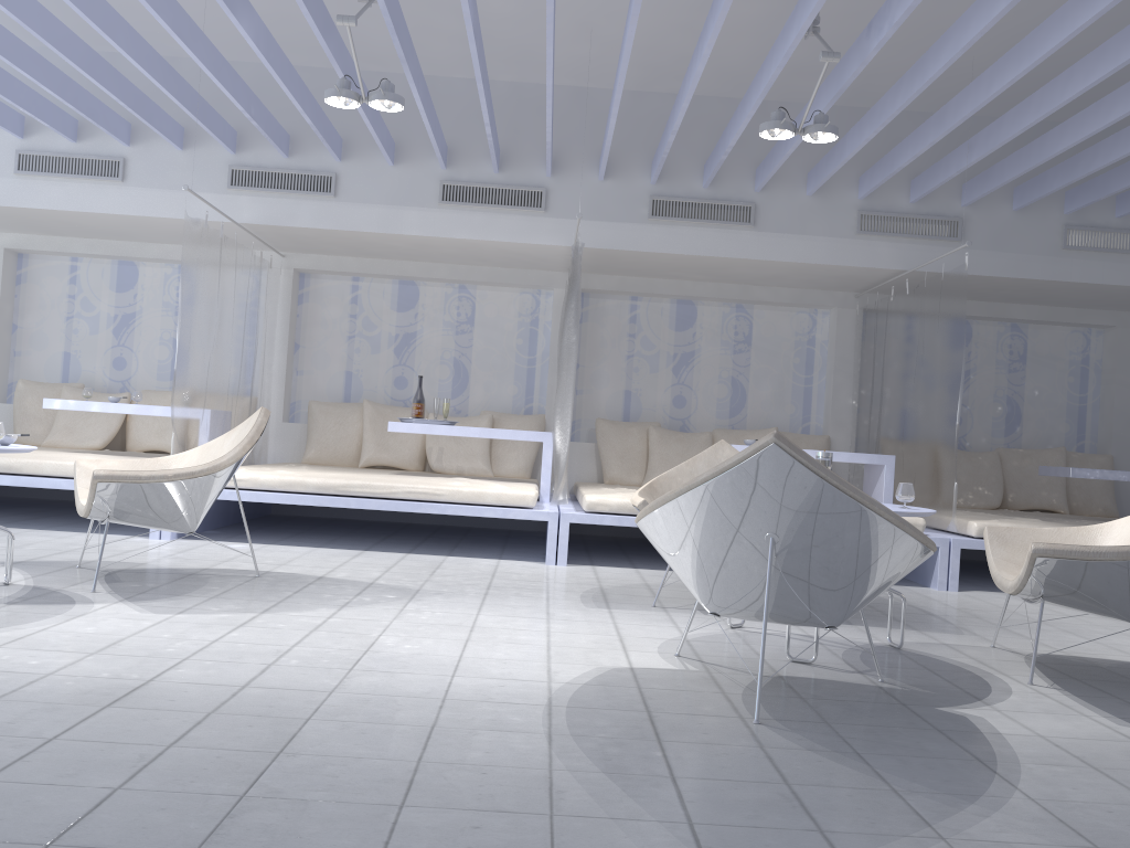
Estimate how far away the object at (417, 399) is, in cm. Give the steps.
Endpoints: (419, 375), (418, 418)
Physical span ≈ 28.6 cm
Span in the image = sqrt((419 - 418)^2 + (418 - 375)^2) = 43 px
Focal length ≈ 980 px
Depth = focal length * physical span / span in the image = 980 * 28.6 / 43 = 651.8 cm
